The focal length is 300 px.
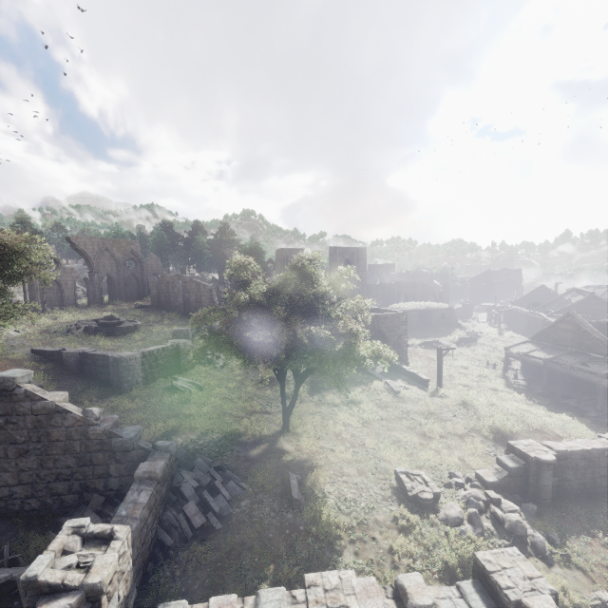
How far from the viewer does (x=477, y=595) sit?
7.58 metres

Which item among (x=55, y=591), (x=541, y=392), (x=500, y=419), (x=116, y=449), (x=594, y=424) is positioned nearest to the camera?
(x=55, y=591)

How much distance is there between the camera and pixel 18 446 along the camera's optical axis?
1014 cm

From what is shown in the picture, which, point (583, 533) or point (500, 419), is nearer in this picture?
point (583, 533)

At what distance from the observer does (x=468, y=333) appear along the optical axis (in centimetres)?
4019

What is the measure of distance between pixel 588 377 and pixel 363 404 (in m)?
16.2

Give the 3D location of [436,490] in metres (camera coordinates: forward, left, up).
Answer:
(12.16, -5.30, -7.46)

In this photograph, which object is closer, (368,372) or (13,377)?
(13,377)

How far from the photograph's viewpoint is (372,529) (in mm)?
10836

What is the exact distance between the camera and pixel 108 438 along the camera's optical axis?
1055 cm

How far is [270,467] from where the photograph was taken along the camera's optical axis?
13.4 metres

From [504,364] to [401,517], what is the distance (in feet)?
78.1

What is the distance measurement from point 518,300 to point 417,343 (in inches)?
942

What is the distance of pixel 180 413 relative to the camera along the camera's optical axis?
58.5 feet

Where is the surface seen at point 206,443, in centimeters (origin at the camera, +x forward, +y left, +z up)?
(1483, 475, -679)

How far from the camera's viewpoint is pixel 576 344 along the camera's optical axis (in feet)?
80.7

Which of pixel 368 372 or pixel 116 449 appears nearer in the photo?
pixel 116 449

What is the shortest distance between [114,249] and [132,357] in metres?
33.8

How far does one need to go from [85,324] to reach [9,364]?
1108cm

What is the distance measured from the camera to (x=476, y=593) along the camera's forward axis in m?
7.62

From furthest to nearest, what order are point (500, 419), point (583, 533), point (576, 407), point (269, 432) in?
point (576, 407) → point (500, 419) → point (269, 432) → point (583, 533)

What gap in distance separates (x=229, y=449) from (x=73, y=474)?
6019mm

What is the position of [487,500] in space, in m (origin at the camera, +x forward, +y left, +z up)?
(11.84, -7.16, -7.64)
